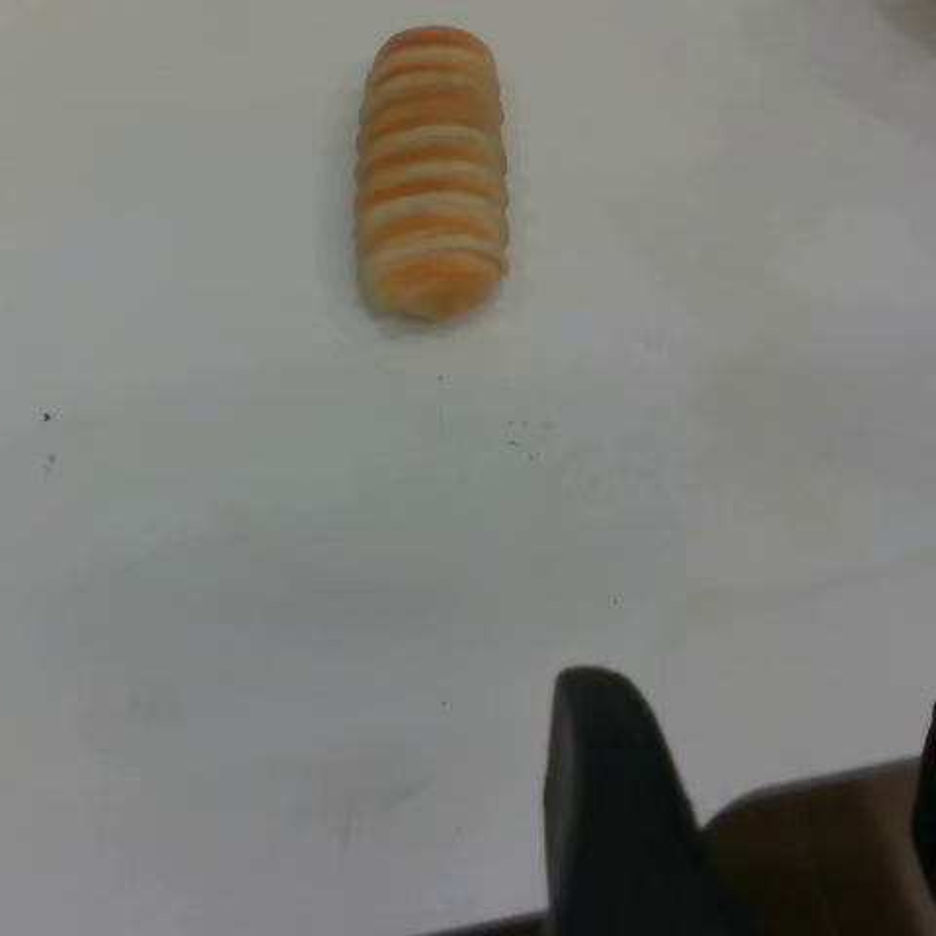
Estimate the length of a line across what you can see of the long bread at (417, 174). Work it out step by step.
Actual span ≈ 6.4 cm
Endpoints: (355, 174), (506, 174)
Apparent span = 506 - 355 = 151 px
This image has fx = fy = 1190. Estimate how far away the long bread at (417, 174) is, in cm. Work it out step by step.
Depth = focal length * actual span / apparent span = 1190 * 6.4 / 151 = 50.4 cm
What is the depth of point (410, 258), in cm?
48.2
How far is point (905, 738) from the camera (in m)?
0.42
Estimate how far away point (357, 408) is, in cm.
49.6
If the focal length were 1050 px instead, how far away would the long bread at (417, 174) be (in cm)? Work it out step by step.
Depth = focal length * actual span / apparent span = 1050 * 6.4 / 151 = 44.5 cm
